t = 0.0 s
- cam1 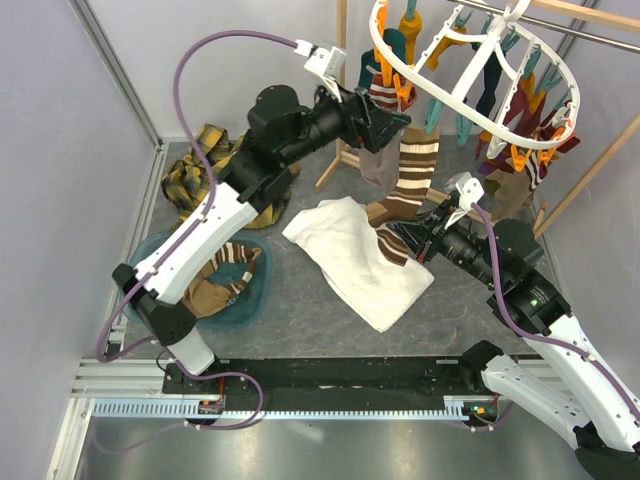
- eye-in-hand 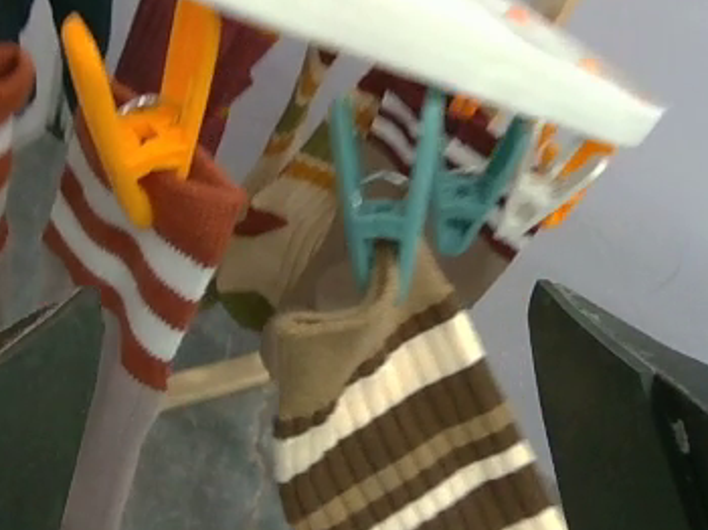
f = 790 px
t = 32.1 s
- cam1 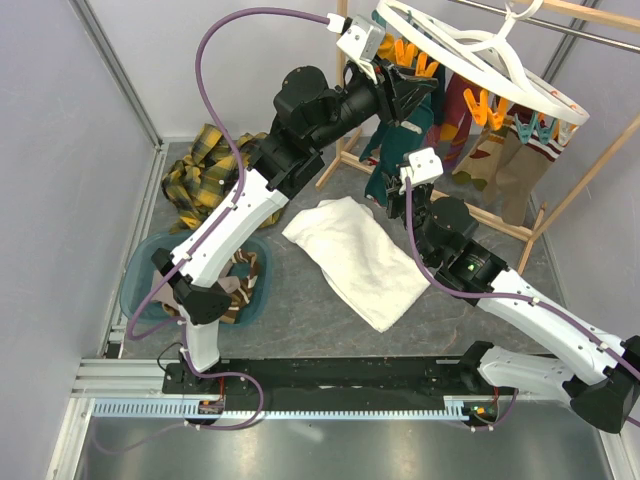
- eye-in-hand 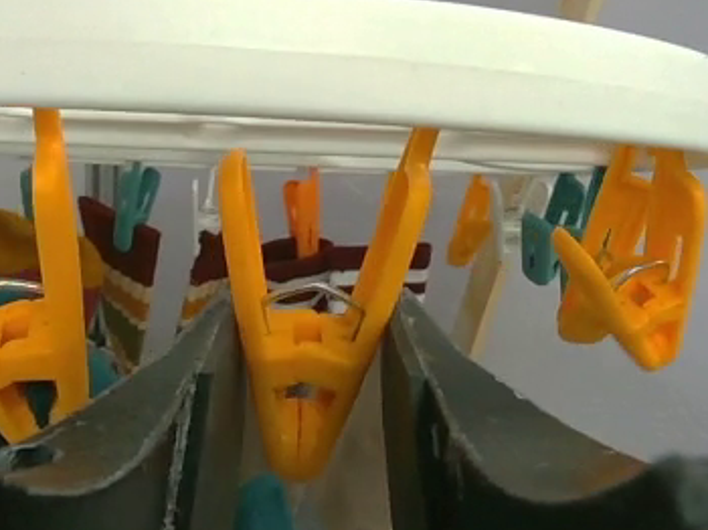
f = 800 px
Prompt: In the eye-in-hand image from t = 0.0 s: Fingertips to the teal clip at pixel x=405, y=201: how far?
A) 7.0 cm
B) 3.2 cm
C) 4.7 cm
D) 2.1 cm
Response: A

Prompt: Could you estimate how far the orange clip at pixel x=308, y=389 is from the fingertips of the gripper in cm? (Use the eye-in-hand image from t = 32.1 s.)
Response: 2.1 cm

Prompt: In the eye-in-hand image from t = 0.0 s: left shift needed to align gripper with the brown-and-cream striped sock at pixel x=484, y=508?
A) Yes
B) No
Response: B

